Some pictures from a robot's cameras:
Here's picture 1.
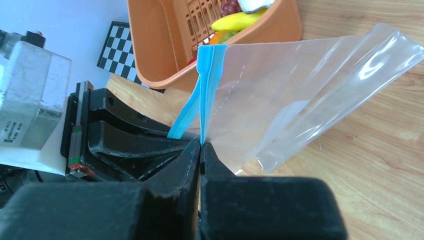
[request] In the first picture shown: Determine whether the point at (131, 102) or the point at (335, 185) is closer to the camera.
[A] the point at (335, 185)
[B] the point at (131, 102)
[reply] [A]
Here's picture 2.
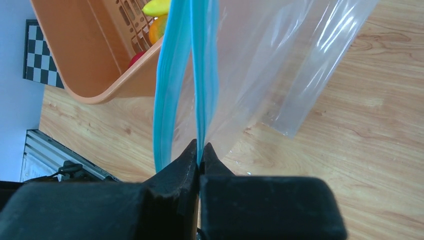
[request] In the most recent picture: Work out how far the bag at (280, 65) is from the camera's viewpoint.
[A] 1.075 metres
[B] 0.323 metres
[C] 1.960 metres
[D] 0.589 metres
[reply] [B]
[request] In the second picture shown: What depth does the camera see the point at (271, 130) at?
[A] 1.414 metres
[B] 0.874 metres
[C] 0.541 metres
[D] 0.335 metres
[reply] [D]
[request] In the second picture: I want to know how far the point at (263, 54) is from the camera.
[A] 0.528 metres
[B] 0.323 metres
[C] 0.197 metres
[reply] [B]
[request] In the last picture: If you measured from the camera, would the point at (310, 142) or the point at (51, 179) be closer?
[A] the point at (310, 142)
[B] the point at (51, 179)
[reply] [A]
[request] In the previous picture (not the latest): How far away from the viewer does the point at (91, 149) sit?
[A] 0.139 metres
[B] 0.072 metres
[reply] [A]
